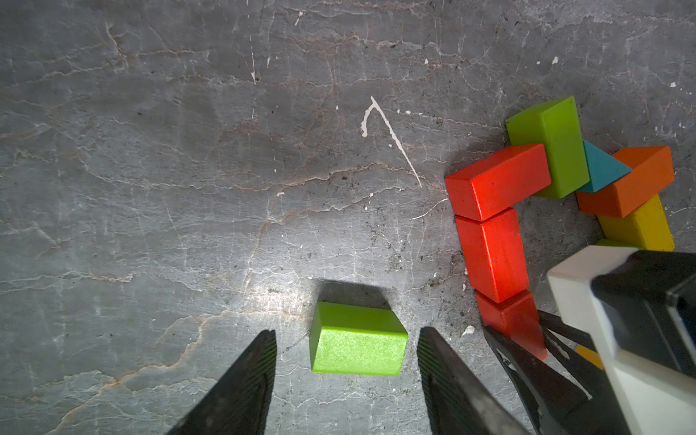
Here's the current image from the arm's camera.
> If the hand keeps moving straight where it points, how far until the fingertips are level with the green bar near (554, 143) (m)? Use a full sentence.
Along where the gripper points, the separation between its tips and the green bar near (554, 143) is 0.105 meters.
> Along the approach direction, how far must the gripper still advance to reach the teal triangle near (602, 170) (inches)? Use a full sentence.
In the pointing direction, the distance still to close between the jaws and the teal triangle near (602, 170) is 4.3 inches.
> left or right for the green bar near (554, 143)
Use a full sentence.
The side of the gripper that the green bar near (554, 143) is on is the right.
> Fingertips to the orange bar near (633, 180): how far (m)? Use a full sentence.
The distance from the fingertips to the orange bar near (633, 180) is 0.249 meters.
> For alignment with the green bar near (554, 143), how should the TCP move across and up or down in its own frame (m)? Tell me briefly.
Shift 0.141 meters to the right and 0.052 meters up.
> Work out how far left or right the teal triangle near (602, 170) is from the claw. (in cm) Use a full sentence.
Relative to the jaws, the side-to-side position of the teal triangle near (602, 170) is 18.7 centimeters to the right.
